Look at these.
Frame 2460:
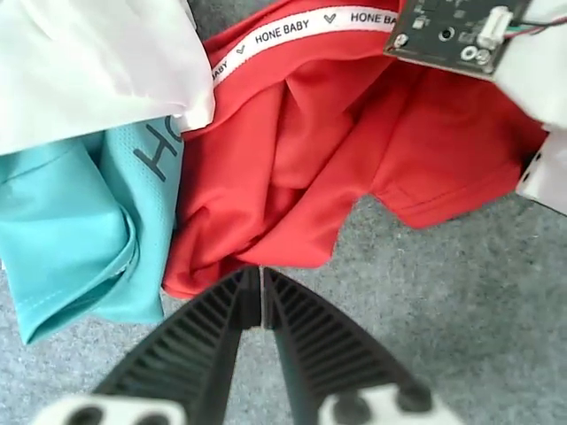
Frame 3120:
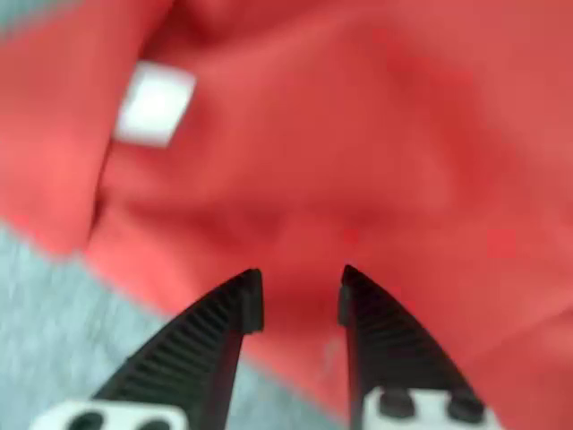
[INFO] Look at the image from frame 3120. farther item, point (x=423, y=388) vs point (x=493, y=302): point (x=493, y=302)
